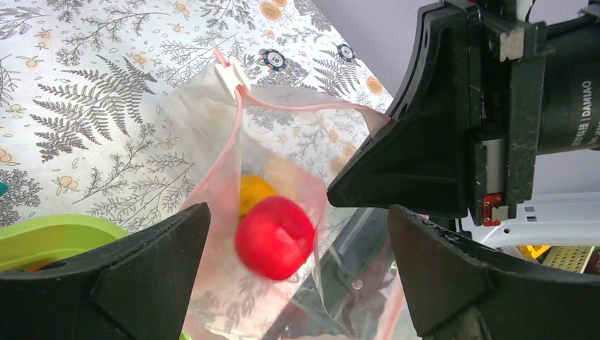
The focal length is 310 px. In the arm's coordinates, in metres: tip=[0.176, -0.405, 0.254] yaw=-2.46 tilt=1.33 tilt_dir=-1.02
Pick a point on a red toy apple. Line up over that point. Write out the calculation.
Red toy apple: pixel (276, 229)
Going straight down, the gripper lands at: (196, 266)
Offset right in the image ≈ 0.041 m
Offset up in the image ≈ 0.021 m
Image right, in the arm's axes = (cos(yaw), sin(yaw)) = (cos(-2.46), sin(-2.46)) = (-0.777, -0.630)
Image up, in the arm's axes = (-sin(yaw), cos(yaw)) = (0.630, -0.777)
Move = offset right × image right + offset up × image up = 0.041 × (-0.777, -0.630) + 0.021 × (0.630, -0.777) = (-0.019, -0.042) m
New position = tip + move = (0.176, -0.405) + (-0.019, -0.042) = (0.157, -0.447) m
Distance to move = √((-0.019)² + (-0.042)²) = 0.046 m
Lined up to begin with (within 0.02 m)? 0.046 ≥ 0.02, so no
